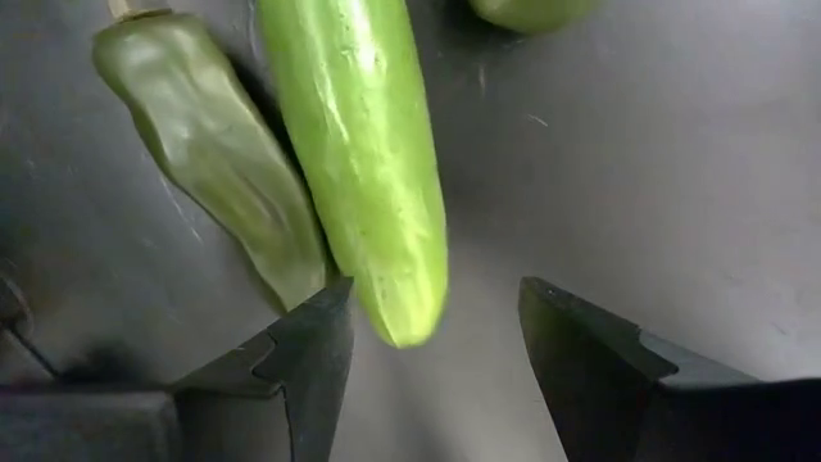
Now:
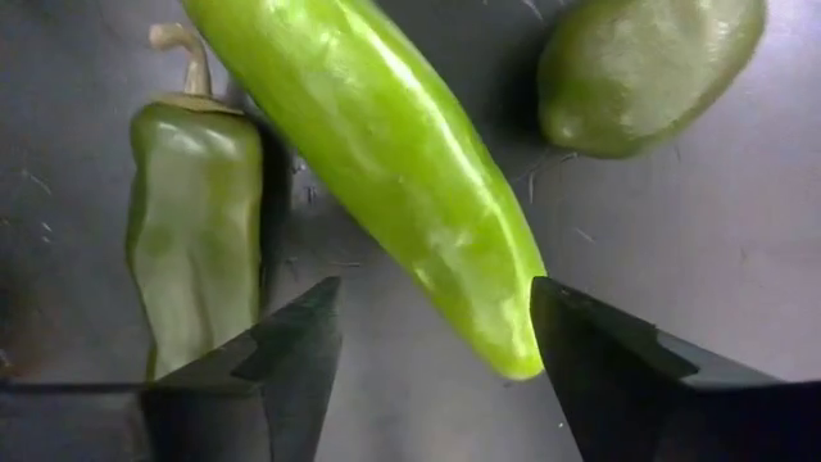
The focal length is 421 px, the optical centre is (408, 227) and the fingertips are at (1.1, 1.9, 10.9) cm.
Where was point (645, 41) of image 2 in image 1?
out of view
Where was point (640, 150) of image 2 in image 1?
[572, 17]
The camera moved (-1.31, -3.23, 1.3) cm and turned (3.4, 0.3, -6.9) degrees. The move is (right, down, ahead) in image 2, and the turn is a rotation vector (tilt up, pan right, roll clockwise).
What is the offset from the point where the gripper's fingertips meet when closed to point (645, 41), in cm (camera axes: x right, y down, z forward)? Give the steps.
In image 1: out of view, so can't triangulate
Depth by eye: about 11.9 cm
Right of the camera = (x - centre x) * depth / focal length = (645 - 408) * 11.9 / 421 = 6.7 cm
Down from the camera = (y - centre y) * depth / focal length = (41 - 227) * 11.9 / 421 = -5.3 cm
Offset = (right, down, depth) - fingertips = (6.7, -5.3, 11.9) - (1.1, 1.9, 10.9) = (5.6, -7.2, 1.0) cm
Would the fingertips close on that exact spot? no
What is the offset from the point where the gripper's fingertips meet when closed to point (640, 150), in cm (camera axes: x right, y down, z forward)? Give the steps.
In image 1: (572, 17)
Lens distortion: small
With the camera's turn undone = (572, 17) rotated by (-3.4, -0.3, 6.9) degrees = (587, 68)
Parallax in y = 68 - 150 = -82 px
Pixels from centre = 68 - 227 = -159 px
Depth = (focal length * move down - pixels from centre * move ahead) / parallax = (421 * (-3.23) - (-159) * 1.3) / (-82) = (-1359.83 - (-206.7)) / (-82) = -1153.13 / (-82) = 14.1 cm
Right of the camera = (x - centre x) * depth / focal length = (640 - 408) * 14.1 / 421 = 7.8 cm
Down from the camera = (y - centre y) * depth / focal length = (150 - 227) * 14.1 / 421 = -2.6 cm
Offset = (right, down, depth) - fingertips = (7.8, -2.6, 14.1) - (1.1, 1.9, 10.9) = (6.7, -4.5, 3.2) cm
Would the fingertips close on that exact spot? no
